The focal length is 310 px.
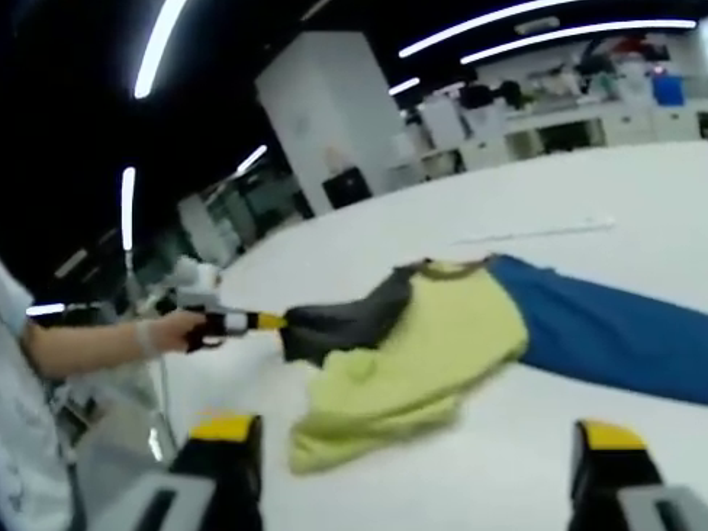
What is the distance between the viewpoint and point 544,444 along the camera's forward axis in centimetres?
16.2

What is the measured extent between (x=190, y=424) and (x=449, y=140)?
2.554 metres

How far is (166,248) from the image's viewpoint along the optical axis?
16.572ft

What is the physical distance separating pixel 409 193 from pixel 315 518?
1.154m

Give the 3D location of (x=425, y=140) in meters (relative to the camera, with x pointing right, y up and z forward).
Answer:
(0.626, 1.176, 2.602)

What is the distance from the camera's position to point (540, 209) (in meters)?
0.514

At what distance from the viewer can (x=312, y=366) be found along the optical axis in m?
0.418

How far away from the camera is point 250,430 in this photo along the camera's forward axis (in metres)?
0.091

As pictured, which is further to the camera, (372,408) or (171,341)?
(171,341)

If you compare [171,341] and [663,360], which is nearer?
[663,360]

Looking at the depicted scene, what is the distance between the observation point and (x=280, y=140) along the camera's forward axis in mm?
3215

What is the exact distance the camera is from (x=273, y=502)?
22.7cm

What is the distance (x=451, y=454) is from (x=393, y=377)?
0.114 metres

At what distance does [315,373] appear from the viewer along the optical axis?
15.70 inches

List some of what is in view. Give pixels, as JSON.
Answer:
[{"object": "white tabletop", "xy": [688, 216]}]

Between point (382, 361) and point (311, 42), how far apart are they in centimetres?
321.3

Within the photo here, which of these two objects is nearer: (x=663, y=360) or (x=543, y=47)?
(x=663, y=360)

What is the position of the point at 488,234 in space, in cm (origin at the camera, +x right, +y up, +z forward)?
(24.7, 6.0, 52.3)
